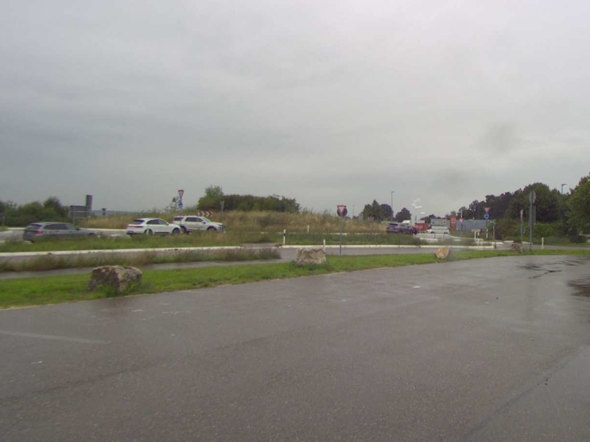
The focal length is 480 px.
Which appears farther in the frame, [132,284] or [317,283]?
[317,283]

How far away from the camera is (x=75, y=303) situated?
7.79m

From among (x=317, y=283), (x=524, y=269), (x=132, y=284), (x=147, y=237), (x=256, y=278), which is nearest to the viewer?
(x=132, y=284)

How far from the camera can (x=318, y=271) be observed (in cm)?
1215

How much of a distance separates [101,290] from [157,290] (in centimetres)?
92

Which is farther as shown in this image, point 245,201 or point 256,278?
point 245,201

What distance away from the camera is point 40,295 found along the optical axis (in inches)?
333

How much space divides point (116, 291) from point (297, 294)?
308 cm

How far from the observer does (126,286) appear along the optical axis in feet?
29.1

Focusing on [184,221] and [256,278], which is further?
[184,221]

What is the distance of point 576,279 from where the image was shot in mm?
11006

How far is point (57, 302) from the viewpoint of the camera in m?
7.97

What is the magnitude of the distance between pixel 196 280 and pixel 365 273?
398 cm

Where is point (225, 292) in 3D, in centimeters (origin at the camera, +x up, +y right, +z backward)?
(-123, -120, -880)

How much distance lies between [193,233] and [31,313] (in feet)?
110

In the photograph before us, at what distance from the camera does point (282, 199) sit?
75408 mm

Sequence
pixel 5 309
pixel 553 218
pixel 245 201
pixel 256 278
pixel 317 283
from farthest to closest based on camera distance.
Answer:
pixel 245 201
pixel 553 218
pixel 256 278
pixel 317 283
pixel 5 309

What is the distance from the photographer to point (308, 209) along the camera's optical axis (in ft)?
248

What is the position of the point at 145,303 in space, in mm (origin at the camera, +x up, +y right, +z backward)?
(-1230, -2267, -7805)

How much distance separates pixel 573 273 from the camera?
482 inches

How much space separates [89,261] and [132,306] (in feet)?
52.3

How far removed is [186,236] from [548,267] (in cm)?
3022

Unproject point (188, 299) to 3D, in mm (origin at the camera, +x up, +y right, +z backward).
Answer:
(-1230, -1702, -8111)
